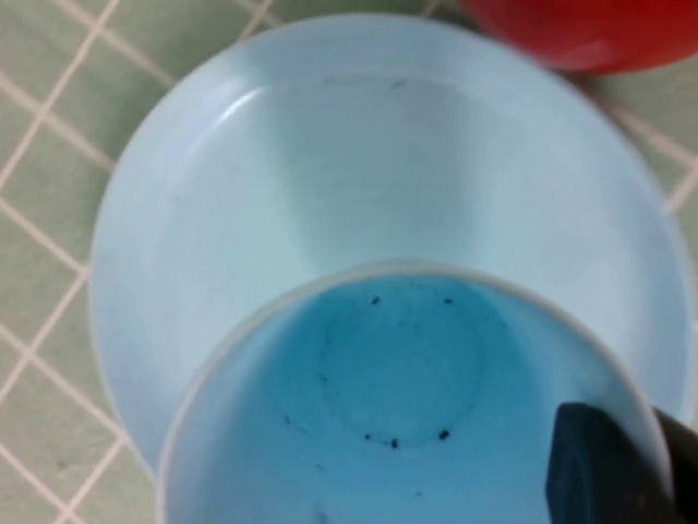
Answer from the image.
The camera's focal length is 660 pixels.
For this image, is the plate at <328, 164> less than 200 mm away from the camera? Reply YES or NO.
NO
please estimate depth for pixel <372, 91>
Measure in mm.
about 253 mm
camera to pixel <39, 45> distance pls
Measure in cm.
about 28.8 cm
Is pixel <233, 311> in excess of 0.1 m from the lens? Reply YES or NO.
YES
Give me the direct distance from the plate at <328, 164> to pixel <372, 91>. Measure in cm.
about 3.2 cm
